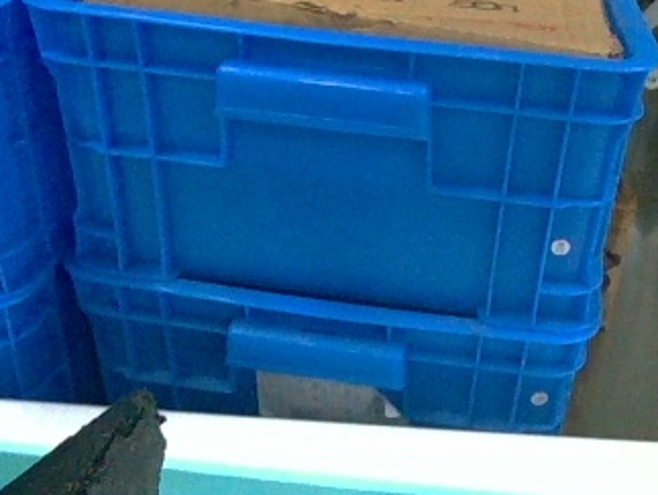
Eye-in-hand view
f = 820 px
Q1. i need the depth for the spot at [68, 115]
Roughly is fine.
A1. 447 mm

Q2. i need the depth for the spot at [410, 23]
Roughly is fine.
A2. 423 mm

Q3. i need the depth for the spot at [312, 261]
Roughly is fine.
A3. 465 mm

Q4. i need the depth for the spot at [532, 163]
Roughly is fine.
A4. 404 mm

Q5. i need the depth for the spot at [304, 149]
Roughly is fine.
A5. 426 mm

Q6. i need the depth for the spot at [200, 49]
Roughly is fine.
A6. 408 mm

